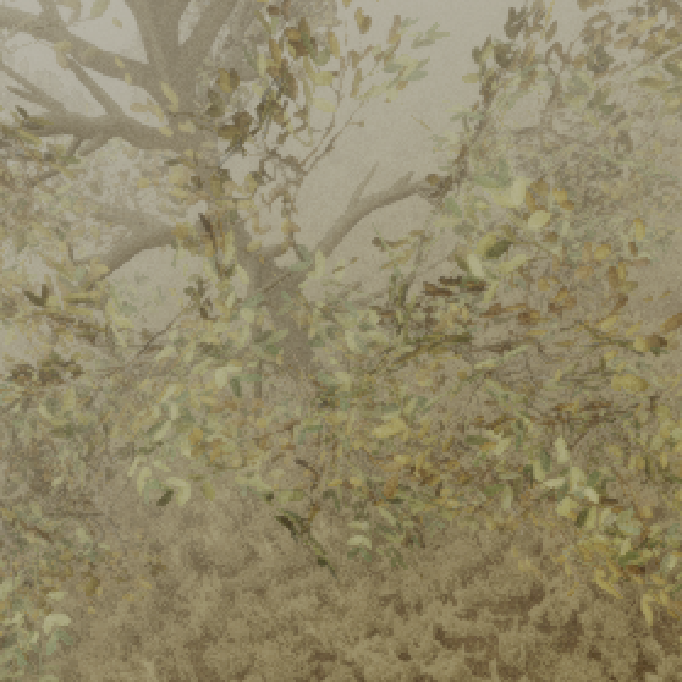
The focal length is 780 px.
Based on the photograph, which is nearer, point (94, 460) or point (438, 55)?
point (94, 460)

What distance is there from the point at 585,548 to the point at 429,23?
21539 millimetres

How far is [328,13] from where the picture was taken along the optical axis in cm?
981

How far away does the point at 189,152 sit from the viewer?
549cm

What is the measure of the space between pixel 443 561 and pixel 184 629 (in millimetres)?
3130

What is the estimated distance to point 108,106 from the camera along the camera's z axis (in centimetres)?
712

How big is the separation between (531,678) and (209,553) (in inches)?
163

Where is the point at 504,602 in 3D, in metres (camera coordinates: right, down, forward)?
(1.70, 2.74, 7.77)

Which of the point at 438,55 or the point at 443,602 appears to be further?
the point at 438,55

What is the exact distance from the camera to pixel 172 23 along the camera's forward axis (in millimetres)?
7362

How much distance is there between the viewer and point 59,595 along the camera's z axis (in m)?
5.11

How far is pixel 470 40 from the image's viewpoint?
22.5 metres

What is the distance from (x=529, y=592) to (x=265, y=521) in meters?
3.59

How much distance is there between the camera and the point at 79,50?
670cm

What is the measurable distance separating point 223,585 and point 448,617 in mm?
2944

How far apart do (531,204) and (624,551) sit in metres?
2.22

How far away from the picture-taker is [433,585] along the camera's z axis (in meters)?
8.03

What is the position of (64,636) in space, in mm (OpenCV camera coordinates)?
(-1884, 2014, 4949)

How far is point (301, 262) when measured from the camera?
597 centimetres

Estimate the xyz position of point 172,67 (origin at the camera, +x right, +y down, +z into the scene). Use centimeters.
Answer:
(-150, -228, 750)
